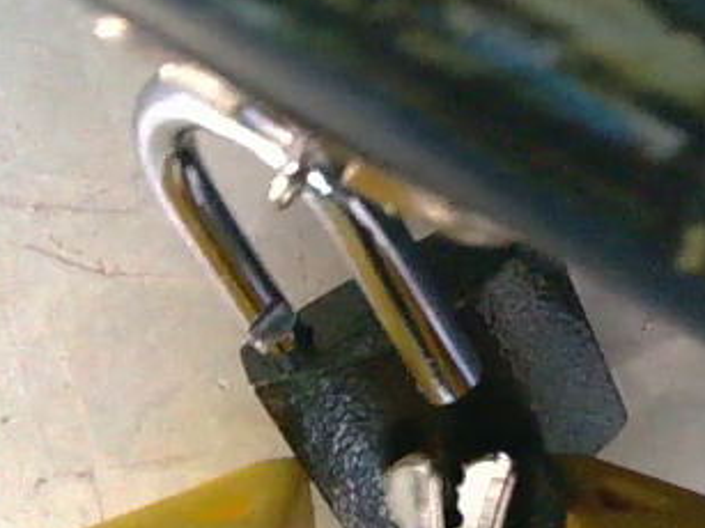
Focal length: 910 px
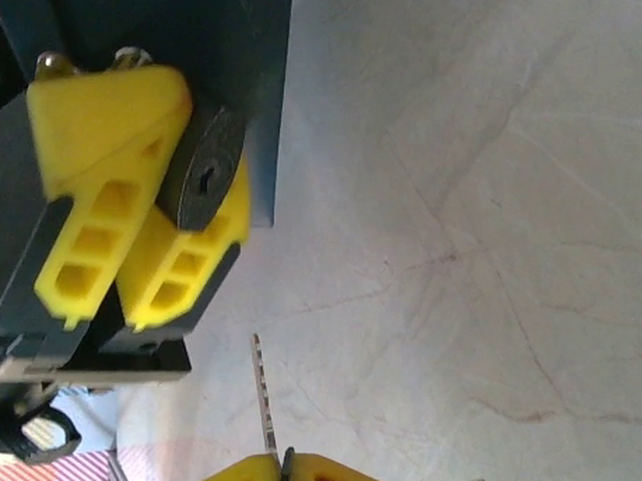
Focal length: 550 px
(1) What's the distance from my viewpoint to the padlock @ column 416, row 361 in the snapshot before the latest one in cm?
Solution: 7.9
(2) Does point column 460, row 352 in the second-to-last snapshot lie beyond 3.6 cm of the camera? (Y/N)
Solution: Y
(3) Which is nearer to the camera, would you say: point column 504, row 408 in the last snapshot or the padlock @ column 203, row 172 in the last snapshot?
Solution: padlock @ column 203, row 172 in the last snapshot
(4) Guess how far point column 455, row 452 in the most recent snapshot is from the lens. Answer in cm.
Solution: 17.6
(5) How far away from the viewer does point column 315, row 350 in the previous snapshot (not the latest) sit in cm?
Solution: 8.6
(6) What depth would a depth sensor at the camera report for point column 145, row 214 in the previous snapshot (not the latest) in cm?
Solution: 10.3
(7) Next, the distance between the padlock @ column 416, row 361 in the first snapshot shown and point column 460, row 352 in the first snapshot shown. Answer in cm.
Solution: 0.4
